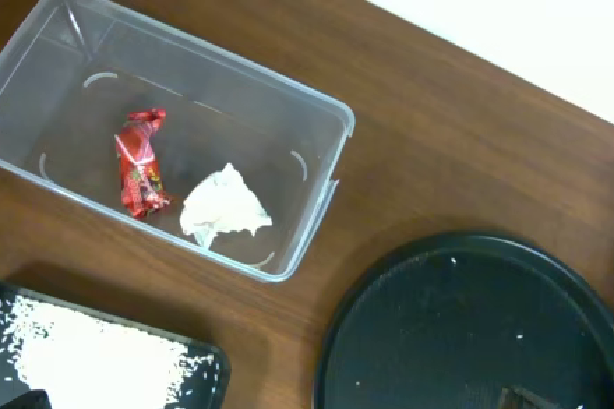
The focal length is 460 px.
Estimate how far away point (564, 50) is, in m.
0.517
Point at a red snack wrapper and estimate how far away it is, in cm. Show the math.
Pixel: (145, 197)
Edge pixels: (140, 113), (145, 216)
Size in pixels = sqrt((145 - 140)^2 + (216 - 113)^2) = 103 px
Actual size ≈ 10.9 cm
Depth = focal length * actual size / size in pixels = 460 * 10.9 / 103 = 48.7 cm
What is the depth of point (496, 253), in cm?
51.2
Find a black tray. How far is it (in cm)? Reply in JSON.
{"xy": [468, 318], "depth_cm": 49.7}
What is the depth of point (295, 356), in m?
0.470
